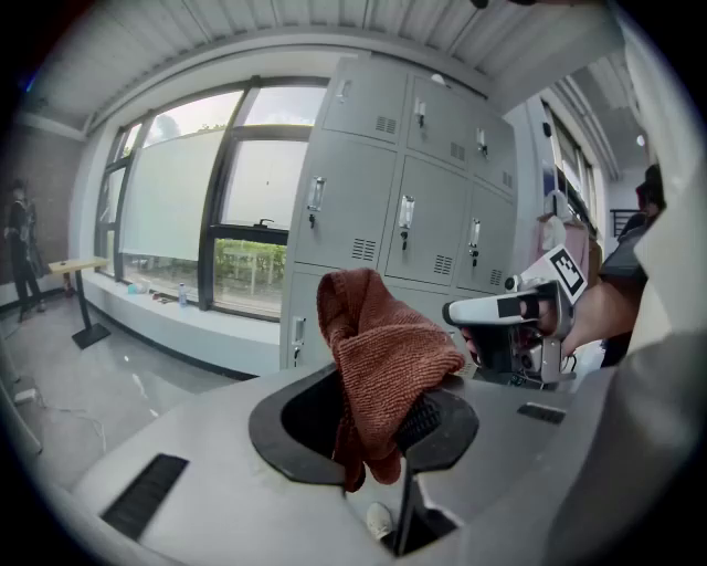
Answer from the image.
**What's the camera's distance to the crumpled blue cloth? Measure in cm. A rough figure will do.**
I don't see the crumpled blue cloth anywhere in the frame.

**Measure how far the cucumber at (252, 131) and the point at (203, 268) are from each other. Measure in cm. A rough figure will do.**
I don't see a cucumber.

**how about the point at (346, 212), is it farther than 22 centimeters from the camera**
yes

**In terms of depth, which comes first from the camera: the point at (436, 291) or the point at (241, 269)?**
the point at (436, 291)

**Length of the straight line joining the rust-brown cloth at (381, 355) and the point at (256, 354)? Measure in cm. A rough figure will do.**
around 118 centimeters

